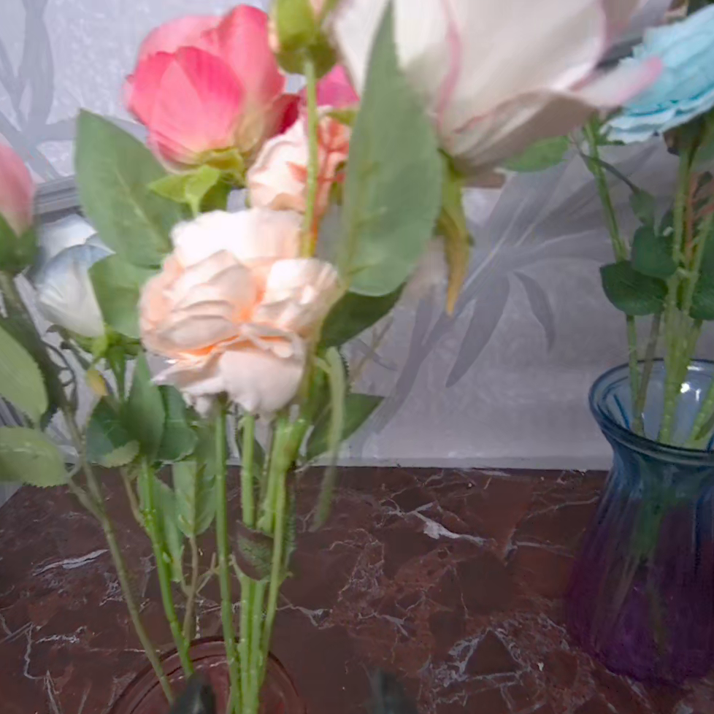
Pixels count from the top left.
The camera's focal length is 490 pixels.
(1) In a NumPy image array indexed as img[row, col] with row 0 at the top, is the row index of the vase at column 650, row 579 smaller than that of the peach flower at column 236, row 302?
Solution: no
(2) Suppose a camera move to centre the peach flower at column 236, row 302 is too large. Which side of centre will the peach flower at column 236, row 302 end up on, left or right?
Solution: right
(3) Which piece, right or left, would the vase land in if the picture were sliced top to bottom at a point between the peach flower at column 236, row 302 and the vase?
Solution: right
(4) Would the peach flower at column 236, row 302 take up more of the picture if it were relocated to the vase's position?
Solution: no
